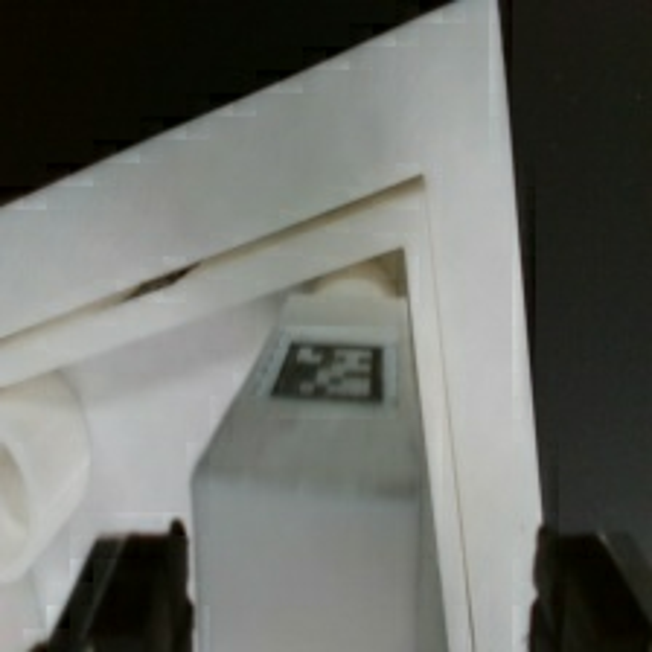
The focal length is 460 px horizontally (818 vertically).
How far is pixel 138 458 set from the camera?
0.165m

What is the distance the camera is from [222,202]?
122 millimetres

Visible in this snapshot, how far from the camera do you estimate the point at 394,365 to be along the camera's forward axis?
0.085 meters

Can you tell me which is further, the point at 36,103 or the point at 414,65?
the point at 36,103

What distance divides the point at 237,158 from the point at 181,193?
1.7 cm

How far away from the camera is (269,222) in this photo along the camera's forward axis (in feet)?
0.395

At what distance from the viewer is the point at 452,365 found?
119mm

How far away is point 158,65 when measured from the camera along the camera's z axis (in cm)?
14.4

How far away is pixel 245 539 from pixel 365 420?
0.87 inches

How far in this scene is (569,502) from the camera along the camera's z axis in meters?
0.148

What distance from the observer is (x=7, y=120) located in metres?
0.154

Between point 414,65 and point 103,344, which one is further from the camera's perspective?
point 103,344

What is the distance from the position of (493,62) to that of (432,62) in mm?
14

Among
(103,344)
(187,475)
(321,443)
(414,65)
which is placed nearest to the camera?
(321,443)

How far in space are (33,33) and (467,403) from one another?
0.489 ft

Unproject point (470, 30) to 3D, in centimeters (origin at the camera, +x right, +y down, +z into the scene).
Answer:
(3.3, -3.8, 10.8)

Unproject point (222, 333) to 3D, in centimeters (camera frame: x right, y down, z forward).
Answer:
(-3.6, 0.2, 15.4)

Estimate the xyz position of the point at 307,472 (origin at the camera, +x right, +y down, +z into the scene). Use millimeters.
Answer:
(-3, 12, 65)

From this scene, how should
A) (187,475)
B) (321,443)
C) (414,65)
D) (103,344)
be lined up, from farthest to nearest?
(187,475)
(103,344)
(414,65)
(321,443)

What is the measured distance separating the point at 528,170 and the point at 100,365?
0.474 ft

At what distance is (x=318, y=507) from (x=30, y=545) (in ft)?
0.418

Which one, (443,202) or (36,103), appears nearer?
(443,202)

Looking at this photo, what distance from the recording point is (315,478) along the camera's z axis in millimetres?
64
